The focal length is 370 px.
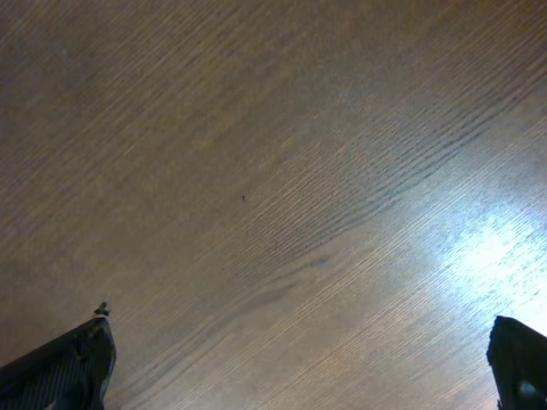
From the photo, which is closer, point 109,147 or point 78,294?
point 109,147

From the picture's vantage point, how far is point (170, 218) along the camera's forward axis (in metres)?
0.30

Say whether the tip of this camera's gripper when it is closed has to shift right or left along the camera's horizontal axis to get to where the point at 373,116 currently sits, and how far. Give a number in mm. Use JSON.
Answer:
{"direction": "right", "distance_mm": 72}

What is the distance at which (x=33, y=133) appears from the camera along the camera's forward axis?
28.0cm

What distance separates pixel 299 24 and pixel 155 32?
10.2 centimetres

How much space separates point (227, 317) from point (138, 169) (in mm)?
141

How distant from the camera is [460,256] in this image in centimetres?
30.6

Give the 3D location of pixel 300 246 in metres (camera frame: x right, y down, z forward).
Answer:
(0.022, 0.034, 0.302)

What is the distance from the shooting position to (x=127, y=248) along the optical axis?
0.30 metres

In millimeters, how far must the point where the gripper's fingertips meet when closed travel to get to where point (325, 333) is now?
242

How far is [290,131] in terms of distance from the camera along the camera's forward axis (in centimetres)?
28.1

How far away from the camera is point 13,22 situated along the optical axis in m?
0.26

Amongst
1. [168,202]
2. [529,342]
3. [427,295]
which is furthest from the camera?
[427,295]

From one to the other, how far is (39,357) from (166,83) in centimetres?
23.3

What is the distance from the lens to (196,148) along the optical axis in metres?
0.28

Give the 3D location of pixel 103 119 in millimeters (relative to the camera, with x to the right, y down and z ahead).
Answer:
(-125, -63, 278)

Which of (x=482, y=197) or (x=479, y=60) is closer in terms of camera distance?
(x=479, y=60)

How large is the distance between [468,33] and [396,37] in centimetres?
5.6

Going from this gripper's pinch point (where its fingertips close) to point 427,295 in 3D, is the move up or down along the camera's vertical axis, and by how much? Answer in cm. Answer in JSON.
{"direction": "down", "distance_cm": 4.4}

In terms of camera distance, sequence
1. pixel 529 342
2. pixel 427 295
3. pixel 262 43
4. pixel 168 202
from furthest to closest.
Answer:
pixel 427 295 → pixel 168 202 → pixel 262 43 → pixel 529 342

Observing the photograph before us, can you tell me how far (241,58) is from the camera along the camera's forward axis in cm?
26.9

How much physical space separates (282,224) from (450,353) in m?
0.20

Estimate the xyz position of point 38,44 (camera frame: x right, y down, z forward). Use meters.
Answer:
(-0.165, -0.113, 0.266)

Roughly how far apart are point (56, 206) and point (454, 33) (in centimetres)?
32.9

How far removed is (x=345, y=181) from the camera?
290mm

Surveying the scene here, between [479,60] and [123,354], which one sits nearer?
[479,60]

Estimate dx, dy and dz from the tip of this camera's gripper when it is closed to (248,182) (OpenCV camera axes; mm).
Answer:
(-23, -52, 195)
